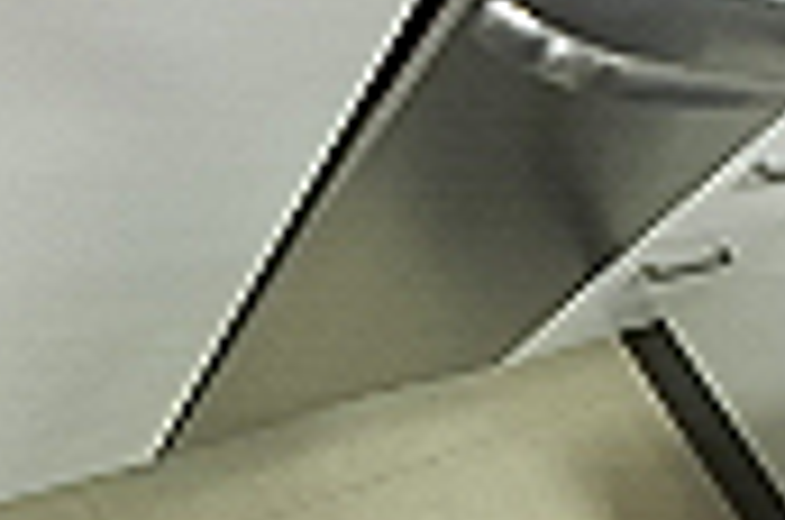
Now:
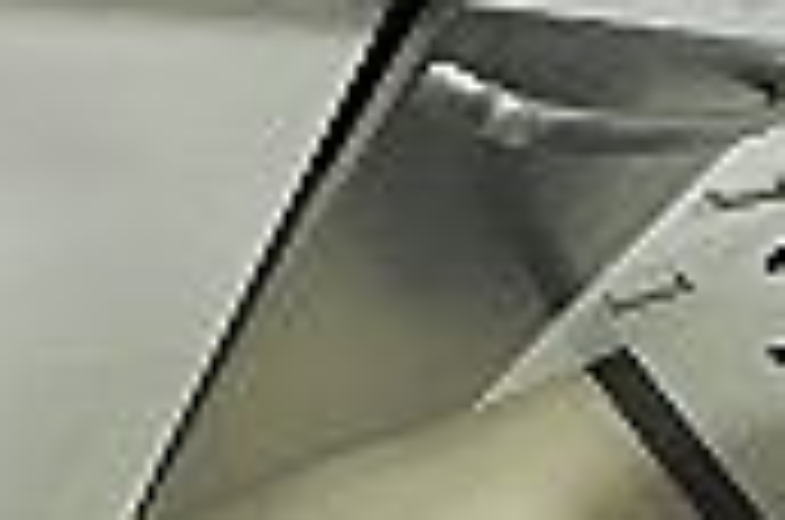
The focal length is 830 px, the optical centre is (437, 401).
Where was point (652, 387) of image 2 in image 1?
[686, 363]
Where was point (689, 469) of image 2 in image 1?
[714, 446]
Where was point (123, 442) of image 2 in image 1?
[165, 349]
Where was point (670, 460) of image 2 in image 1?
[697, 435]
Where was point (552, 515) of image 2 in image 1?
[572, 476]
